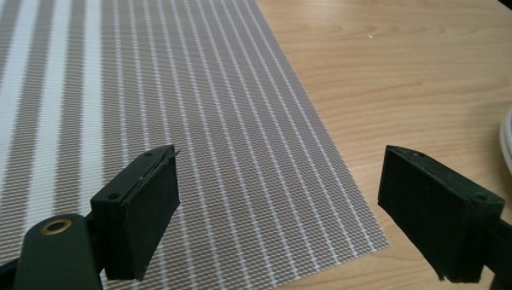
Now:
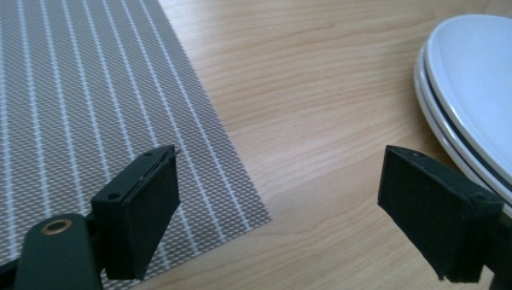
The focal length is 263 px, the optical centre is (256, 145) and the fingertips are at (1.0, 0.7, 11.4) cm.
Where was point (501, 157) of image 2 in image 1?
out of view
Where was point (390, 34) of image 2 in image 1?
[470, 96]
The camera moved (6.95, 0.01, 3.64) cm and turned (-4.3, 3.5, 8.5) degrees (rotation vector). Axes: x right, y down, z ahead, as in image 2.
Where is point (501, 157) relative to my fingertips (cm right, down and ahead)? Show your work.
Match in image 1: out of view, so can't triangulate
Depth ≈ 13.2 cm
Right of the camera ≈ 12.5 cm
Down from the camera ≈ 0.6 cm
From the fingertips = (right, down, depth) − fingertips = (12.5, 0.6, 13.2) − (1.0, 0.7, 11.4) = (11.5, -0.1, 1.8) cm
Would closing now pinch that exact spot? no
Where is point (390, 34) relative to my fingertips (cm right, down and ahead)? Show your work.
Match in image 1: (470, 96)
Lens distortion: small
Without the rotation = (470, 96) rotated by (4.3, -3.5, -8.5) degrees = (438, 49)
Disparity in x = 438 − 390 = 48 px
Pixels from centre = 438 − 256 = 182 px
Depth = (focal length × move right − pixels from centre × move ahead) ÷ disparity = (263 × 6.95 − 182 × 3.64) ÷ 48 = (1827.85 − 662.48) ÷ 48 = 1165.37 ÷ 48 = 24.3 cm
Right of the camera ≈ 12.5 cm
Down from the camera ≈ -10.4 cm
From the fingertips = (right, down, depth) − fingertips = (12.5, -10.4, 24.3) − (1.0, 0.7, 11.4) = (11.5, -11.1, 12.9) cm
Would closing now pinch that exact spot? no
